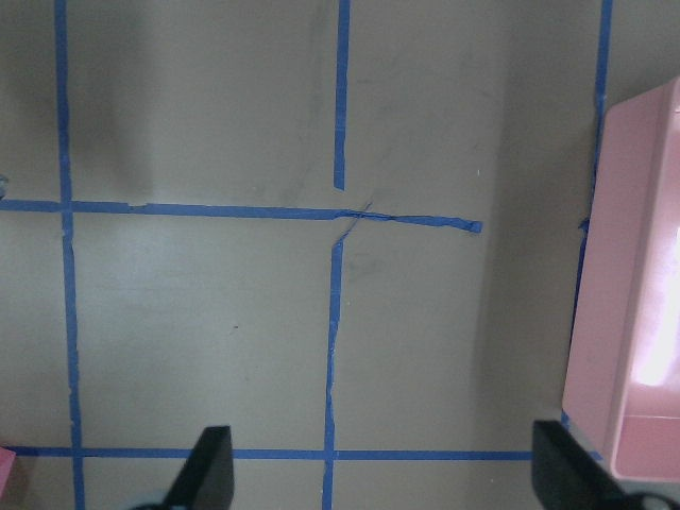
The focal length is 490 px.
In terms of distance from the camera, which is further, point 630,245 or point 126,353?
point 126,353

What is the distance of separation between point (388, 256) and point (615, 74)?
264 mm

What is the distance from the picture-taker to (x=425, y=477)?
0.50 metres

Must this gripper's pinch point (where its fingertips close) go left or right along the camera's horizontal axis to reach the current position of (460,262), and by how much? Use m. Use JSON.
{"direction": "right", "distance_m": 0.100}

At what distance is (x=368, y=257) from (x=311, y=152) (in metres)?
0.11

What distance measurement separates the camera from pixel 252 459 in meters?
0.49

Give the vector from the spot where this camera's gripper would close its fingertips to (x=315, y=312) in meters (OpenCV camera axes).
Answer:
(-0.037, -0.005, 0.306)

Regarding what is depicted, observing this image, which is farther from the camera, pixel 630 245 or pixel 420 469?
pixel 420 469

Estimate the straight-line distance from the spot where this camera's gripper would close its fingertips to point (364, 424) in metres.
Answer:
0.34

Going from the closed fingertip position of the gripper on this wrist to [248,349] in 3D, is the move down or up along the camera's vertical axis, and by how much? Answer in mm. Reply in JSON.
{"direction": "down", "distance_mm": 30}

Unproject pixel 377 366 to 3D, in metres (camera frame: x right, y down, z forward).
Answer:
(0.035, 0.106, 0.478)

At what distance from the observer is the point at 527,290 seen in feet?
1.55

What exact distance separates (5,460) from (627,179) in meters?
0.61

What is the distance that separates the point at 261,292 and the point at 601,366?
1.003 feet

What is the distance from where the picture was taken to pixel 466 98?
1.455 ft

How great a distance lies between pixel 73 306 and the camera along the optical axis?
0.46 metres

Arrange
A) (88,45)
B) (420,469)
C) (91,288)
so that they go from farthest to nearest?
(420,469) → (91,288) → (88,45)

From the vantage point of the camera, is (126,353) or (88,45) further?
(126,353)

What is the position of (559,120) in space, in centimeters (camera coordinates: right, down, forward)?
(20.0, -12.5, 45.1)

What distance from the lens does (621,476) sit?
0.39m

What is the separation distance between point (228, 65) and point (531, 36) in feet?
0.88

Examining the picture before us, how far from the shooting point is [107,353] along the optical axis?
463 millimetres

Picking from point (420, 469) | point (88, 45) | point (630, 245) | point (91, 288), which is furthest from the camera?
point (420, 469)

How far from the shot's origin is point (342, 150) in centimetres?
44.5

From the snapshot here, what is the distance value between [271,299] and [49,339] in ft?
0.69

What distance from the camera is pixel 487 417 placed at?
0.49 meters

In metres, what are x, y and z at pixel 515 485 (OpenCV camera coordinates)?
(0.179, 0.234, 0.504)
